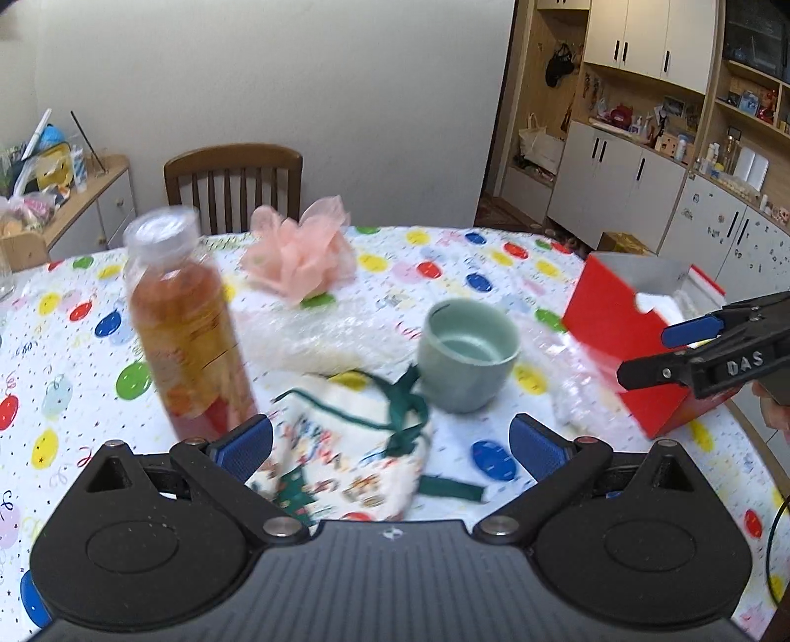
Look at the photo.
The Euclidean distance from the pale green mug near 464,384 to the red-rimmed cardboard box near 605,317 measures 21.6 centimeters.
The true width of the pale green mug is 7.8 centimeters.
